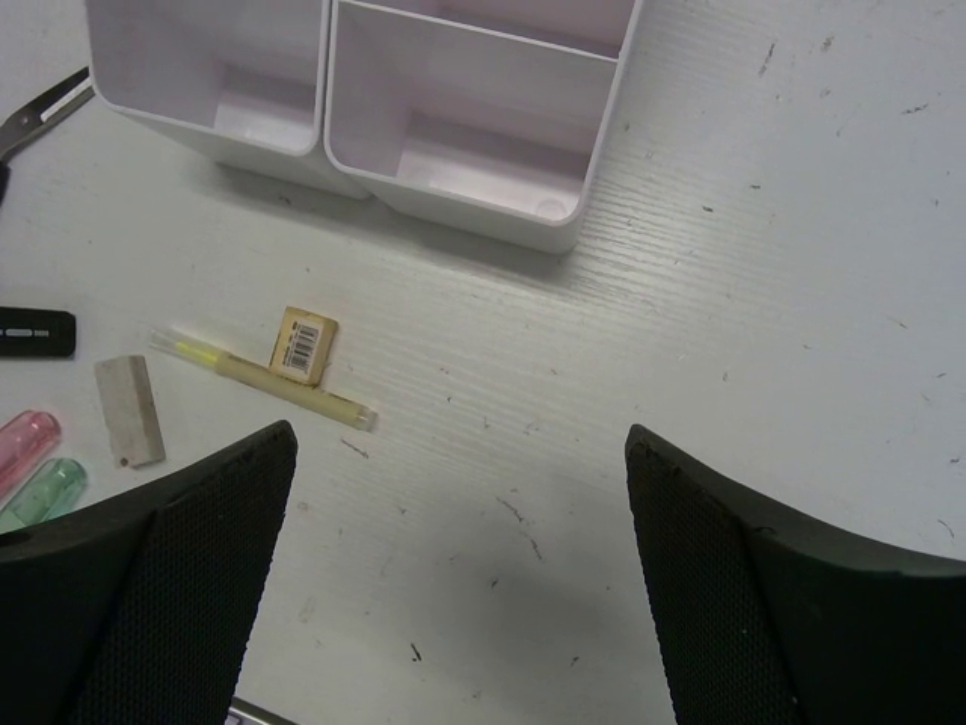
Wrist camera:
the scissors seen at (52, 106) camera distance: 30.1 centimeters
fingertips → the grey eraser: 22.2 centimeters
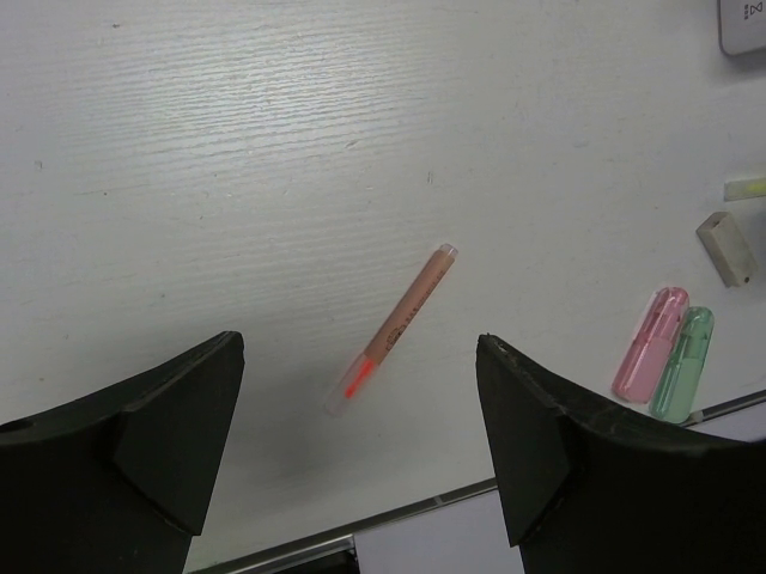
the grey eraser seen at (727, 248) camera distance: 32.4 centimeters
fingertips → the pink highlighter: 26.0 centimeters
